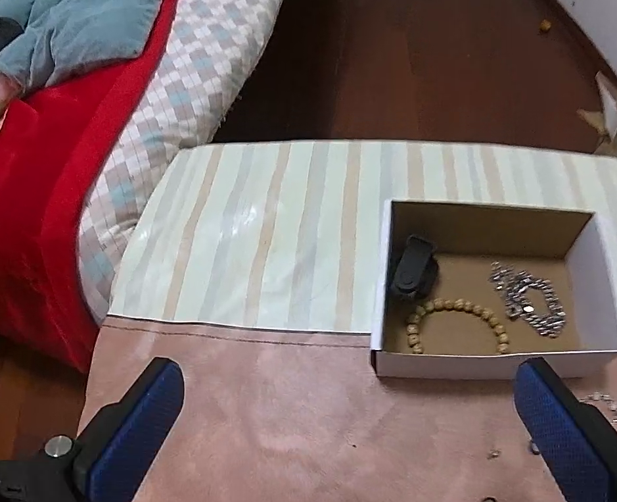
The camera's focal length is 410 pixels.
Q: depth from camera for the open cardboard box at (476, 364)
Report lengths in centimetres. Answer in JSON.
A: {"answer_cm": 24}
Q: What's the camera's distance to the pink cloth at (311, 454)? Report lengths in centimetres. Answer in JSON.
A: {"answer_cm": 28}
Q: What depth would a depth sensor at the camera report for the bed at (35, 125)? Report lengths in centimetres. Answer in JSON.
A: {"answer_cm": 49}
